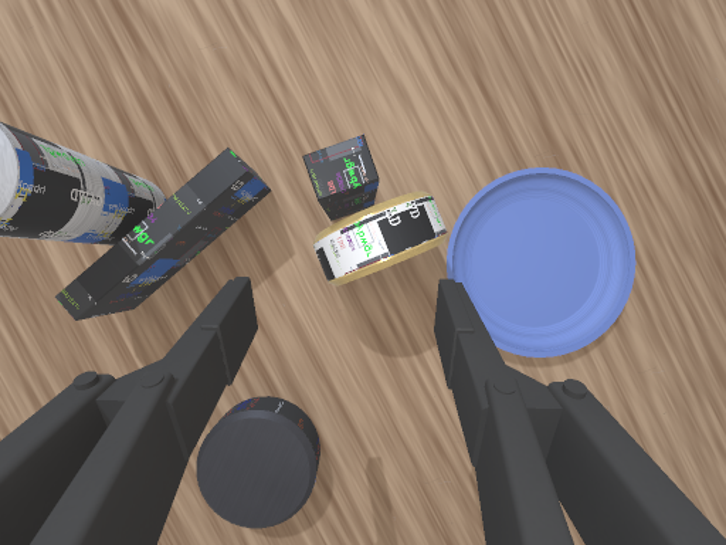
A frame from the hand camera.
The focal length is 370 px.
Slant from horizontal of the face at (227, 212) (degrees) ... 90°
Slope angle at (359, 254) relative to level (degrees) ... 23°
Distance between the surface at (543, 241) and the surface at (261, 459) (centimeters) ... 26.3 centimetres
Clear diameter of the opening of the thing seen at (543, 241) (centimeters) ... 13.5 centimetres
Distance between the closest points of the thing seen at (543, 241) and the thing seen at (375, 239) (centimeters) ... 1.7 centimetres
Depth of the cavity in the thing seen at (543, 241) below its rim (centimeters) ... 0.9 centimetres
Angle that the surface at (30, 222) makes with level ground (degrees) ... 90°
